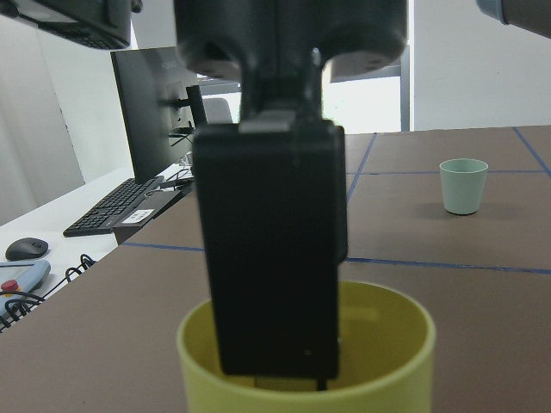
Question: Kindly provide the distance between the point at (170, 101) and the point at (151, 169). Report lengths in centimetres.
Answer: Just about 23.9 cm.

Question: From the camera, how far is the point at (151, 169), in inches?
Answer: 40.7 in or so.

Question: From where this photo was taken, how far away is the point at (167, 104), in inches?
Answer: Looks like 44.5 in.

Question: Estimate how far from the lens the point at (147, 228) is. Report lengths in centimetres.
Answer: It's about 83.3 cm away.

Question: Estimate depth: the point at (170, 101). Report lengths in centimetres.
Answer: The camera is 114.8 cm from the point at (170, 101).

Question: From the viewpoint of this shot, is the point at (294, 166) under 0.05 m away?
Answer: No.

